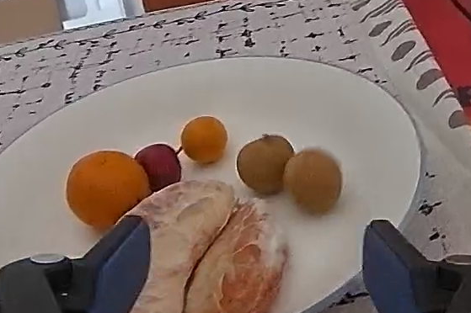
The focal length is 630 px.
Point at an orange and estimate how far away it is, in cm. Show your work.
Position in the image: (106, 183)
Edges: (73, 212), (134, 159)
Size in the image = √((134 - 73)² + (212 - 159)²) = 81 px
Physical size ≈ 3.8 cm
Depth = focal length × physical size / size in the image = 630 × 3.8 / 81 = 29.6 cm
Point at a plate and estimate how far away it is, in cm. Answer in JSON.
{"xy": [17, 214], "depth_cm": 28.1}
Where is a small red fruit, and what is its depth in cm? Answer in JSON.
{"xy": [162, 164], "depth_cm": 29.8}
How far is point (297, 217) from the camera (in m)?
0.27
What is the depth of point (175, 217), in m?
0.26
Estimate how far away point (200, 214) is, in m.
0.26
